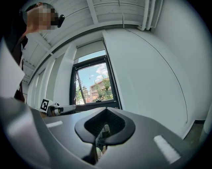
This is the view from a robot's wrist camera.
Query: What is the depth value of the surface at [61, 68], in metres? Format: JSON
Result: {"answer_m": 0.596}
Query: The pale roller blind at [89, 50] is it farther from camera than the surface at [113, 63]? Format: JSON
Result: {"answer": true}
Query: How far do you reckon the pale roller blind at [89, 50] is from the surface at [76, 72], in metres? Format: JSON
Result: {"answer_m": 0.563}
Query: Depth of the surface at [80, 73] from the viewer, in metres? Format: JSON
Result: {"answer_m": 0.985}
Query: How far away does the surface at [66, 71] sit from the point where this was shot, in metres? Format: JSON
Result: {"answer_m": 0.703}
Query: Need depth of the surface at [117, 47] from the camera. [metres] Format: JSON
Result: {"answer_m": 0.563}
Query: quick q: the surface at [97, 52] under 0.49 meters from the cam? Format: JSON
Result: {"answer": false}
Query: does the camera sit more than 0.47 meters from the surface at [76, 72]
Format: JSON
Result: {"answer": true}
